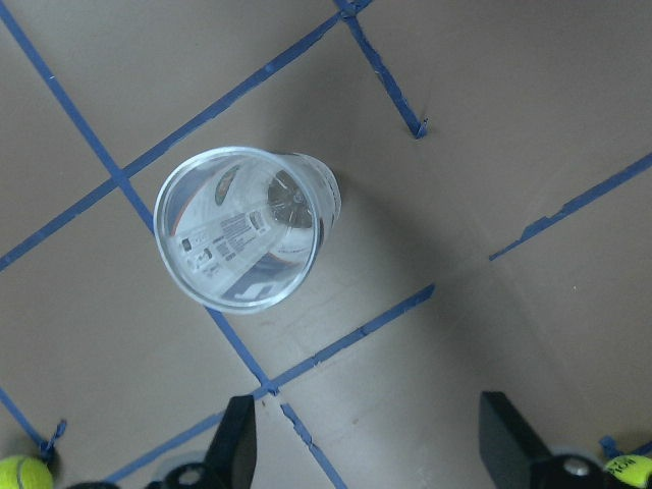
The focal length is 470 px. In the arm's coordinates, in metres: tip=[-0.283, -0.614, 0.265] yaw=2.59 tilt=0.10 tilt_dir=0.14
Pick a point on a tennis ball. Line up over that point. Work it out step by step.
Tennis ball: at (21, 473)
Going straight down, the gripper lands at: (366, 259)
Gap right in the picture ~ -0.326 m
Gap up in the picture ~ -0.203 m
Picture right, in the arm's axes = (cos(yaw), sin(yaw)) = (cos(2.59), sin(2.59)) = (-0.852, 0.524)
Picture up, in the arm's axes = (-sin(yaw), cos(yaw)) = (-0.524, -0.852)
Move = gap right * picture right + gap up * picture up = -0.326 * (-0.852, 0.524) + (-0.203) * (-0.524, -0.852) = (0.384, 0.002) m
Target = tip + move = (-0.283, -0.614) + (0.384, 0.002) = (0.101, -0.612) m
Length of the move = sqrt(0.384**2 + 0.002**2) = 0.384 m
Lined up already (within 0.02 m)? 0.384 >= 0.02, so no
